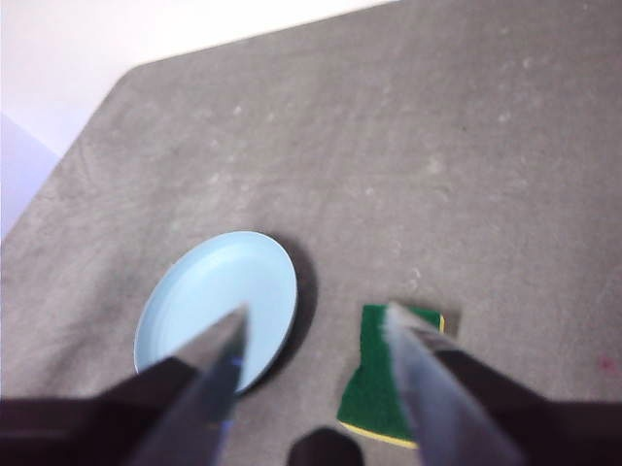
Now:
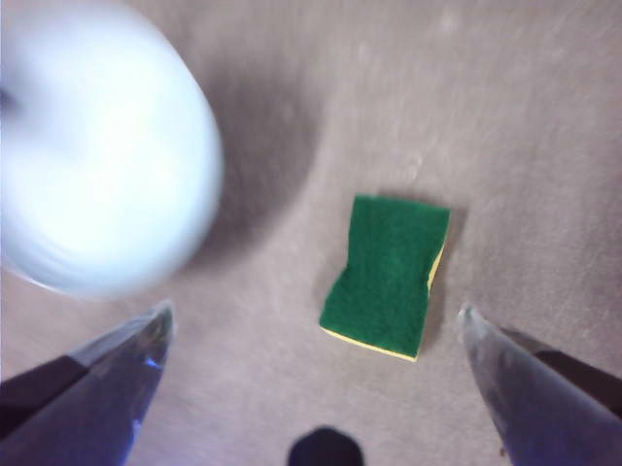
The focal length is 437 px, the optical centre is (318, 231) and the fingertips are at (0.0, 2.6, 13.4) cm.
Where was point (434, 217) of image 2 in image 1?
[429, 318]
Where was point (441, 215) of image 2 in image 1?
[434, 315]
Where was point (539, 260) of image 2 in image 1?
[524, 353]
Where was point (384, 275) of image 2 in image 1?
[389, 370]
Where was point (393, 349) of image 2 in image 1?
[398, 436]
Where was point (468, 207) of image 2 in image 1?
[461, 310]
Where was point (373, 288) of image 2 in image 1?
[381, 383]
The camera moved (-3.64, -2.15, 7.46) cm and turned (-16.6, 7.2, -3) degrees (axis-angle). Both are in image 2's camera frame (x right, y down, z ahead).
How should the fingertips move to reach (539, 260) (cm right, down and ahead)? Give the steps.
Same point in image 1: (524, 353)
Lens distortion: small
Corrected for the turn = (524, 353) rotated by (16.6, -7.2, 3) degrees = (451, 229)
Parallax in x = 451 - 539 = -88 px
Pixels from centre = 451 - 318 = 133 px
Depth = (focal length * move right - pixels from centre * move ahead) / parallax = (437 * (-3.64) - 133 * 7.46) / (-88) = (-1590.68 - 992.18) / (-88) = -2582.86 / (-88) = 29.4 cm
Right of the camera = (x - centre x) * depth / focal length = (539 - 318) * 29.4 / 437 = 14.9 cm
Down from the camera = (y - centre y) * depth / focal length = (260 - 231) * 29.4 / 437 = 2.0 cm
From the fingertips = (right, down, depth) - fingertips = (14.9, 2.0, 29.4) - (0.0, 2.6, 13.4) = (14.9, -0.6, 16.0) cm
If I closed now, would that point be between the fingertips? no
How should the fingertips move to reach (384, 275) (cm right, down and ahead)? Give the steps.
Same point in image 1: (389, 370)
Lens distortion: small
Corrected for the turn = (389, 370) rotated by (16.6, -7.2, 3) degrees = (327, 240)
Parallax in x = 327 - 384 = -57 px
Pixels from centre = 327 - 318 = 9 px
Depth = (focal length * move right - pixels from centre * move ahead) / parallax = (437 * (-3.64) - 9 * 7.46) / (-57) = (-1590.68 - 67.14) / (-57) = -1657.82 / (-57) = 29.1 cm
Right of the camera = (x - centre x) * depth / focal length = (384 - 318) * 29.1 / 437 = 4.4 cm
Down from the camera = (y - centre y) * depth / focal length = (275 - 231) * 29.1 / 437 = 2.9 cm
From the fingertips = (right, down, depth) - fingertips = (4.4, 2.9, 29.1) - (0.0, 2.6, 13.4) = (4.4, 0.3, 15.7) cm
If I closed now, would that point be between the fingertips? no
